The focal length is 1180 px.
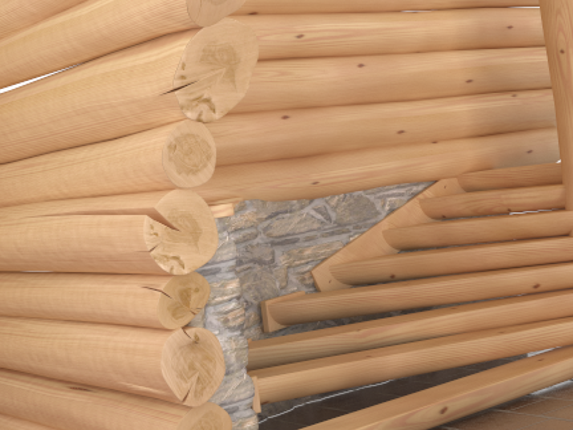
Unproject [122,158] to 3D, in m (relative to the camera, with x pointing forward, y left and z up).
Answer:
(6.67, 0.91, 0.32)

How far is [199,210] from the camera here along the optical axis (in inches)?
253

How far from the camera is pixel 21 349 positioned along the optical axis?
8.10 m

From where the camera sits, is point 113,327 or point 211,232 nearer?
point 211,232

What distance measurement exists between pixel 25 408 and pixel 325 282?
7.24 feet

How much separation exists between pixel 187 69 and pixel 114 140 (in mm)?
1132

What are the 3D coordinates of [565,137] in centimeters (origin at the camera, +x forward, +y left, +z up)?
(811, -196, 54)

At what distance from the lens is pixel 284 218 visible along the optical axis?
8312 mm

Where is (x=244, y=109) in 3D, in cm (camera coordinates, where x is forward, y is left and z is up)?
(810, 28, 73)

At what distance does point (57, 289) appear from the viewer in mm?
7534

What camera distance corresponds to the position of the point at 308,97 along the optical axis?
8.31 metres

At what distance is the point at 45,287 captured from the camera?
7720mm

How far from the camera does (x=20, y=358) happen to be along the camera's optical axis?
26.8ft

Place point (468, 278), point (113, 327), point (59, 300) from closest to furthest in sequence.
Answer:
point (113, 327), point (59, 300), point (468, 278)

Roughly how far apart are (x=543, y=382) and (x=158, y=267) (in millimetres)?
2699

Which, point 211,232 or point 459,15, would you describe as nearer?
point 211,232

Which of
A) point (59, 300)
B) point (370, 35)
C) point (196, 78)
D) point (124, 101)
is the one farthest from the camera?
point (370, 35)

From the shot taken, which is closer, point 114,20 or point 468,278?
point 114,20

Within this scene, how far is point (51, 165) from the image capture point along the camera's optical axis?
7.67 metres

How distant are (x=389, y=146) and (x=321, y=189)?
71 cm

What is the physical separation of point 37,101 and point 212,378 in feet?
7.39

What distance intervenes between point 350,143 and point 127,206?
241cm

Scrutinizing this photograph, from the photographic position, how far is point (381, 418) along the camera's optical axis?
667 centimetres
